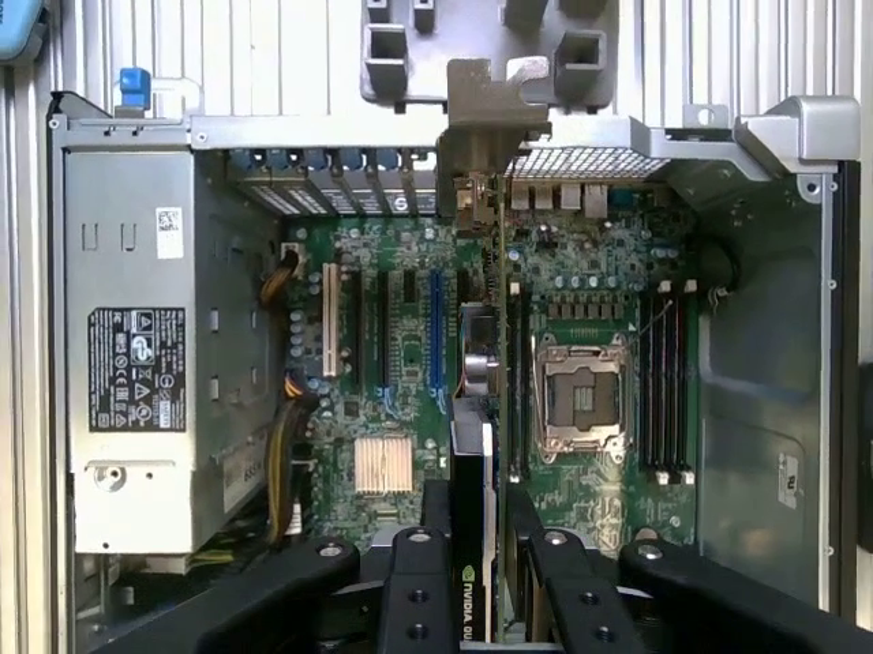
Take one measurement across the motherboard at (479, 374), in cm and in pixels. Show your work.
True span ≈ 30.9 cm
Opposite edges: (300, 379), (695, 369)
Span in the image = sqrt((695 - 300)^2 + (379 - 369)^2) = 395 px
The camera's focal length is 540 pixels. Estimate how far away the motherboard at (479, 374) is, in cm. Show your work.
Distance = focal length * true span / span in the image = 540 * 30.9 / 395 = 42.2 cm
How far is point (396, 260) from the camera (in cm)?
41.8
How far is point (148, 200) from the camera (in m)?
0.273
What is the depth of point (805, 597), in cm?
29.0
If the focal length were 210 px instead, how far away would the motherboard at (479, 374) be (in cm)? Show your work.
Distance = focal length * true span / span in the image = 210 * 30.9 / 395 = 16.4 cm
